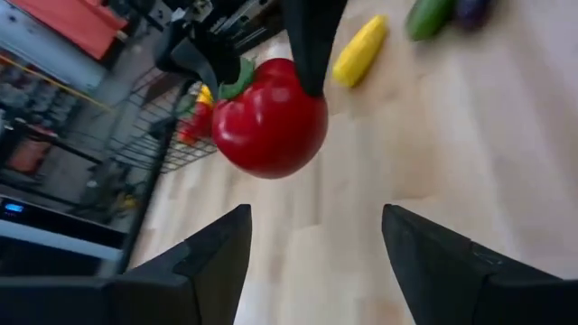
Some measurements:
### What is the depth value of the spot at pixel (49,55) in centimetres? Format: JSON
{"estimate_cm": 500.2}

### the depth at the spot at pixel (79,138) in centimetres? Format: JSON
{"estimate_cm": 405.1}

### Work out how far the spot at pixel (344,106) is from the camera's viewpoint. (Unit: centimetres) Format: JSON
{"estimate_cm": 40.5}

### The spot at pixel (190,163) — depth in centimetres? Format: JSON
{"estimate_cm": 58.2}

